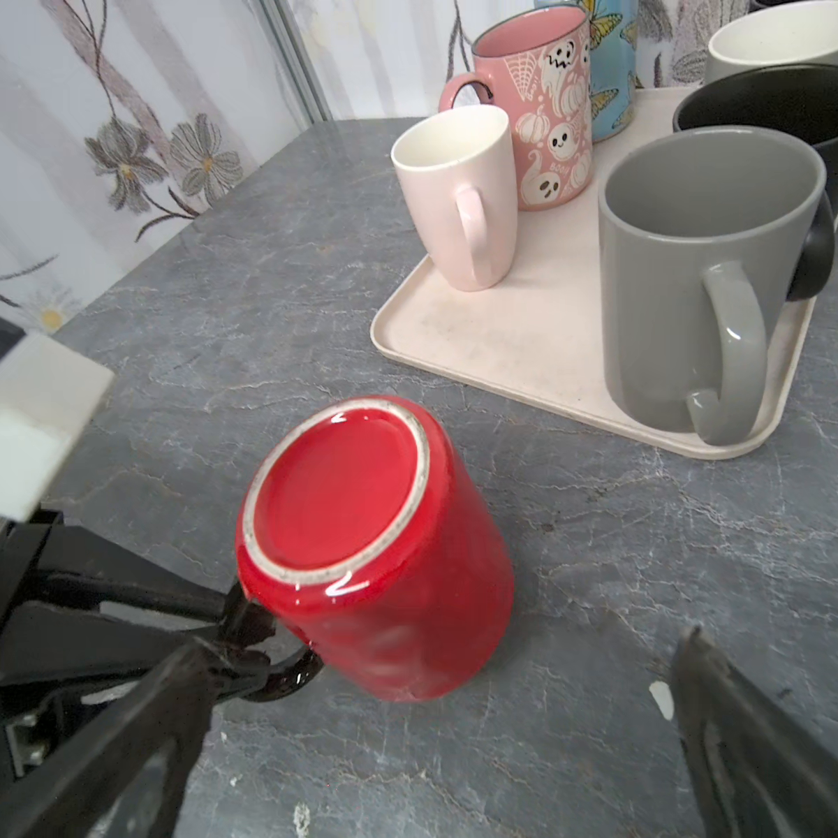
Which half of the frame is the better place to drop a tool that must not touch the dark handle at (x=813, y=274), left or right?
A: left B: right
A
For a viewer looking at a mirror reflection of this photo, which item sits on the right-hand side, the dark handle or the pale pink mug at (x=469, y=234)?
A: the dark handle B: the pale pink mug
B
